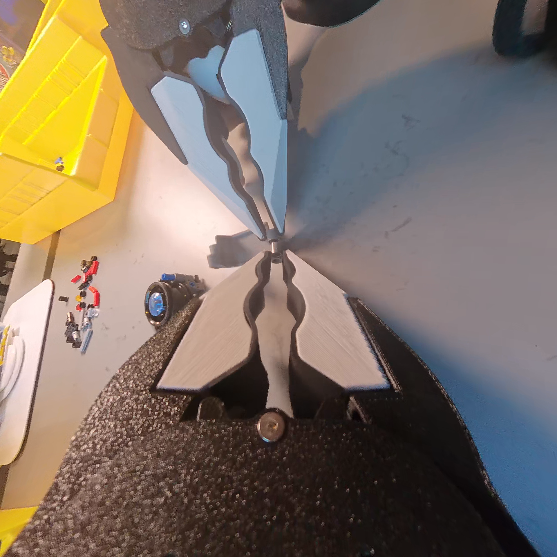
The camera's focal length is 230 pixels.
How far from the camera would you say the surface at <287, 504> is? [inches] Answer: The depth is 1.6 in.
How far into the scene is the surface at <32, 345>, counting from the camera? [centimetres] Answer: About 31.0 cm.
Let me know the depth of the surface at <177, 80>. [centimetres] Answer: About 12.6 cm from the camera.
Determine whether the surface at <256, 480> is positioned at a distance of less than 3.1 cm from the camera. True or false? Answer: False
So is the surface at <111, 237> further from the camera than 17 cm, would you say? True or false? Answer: True
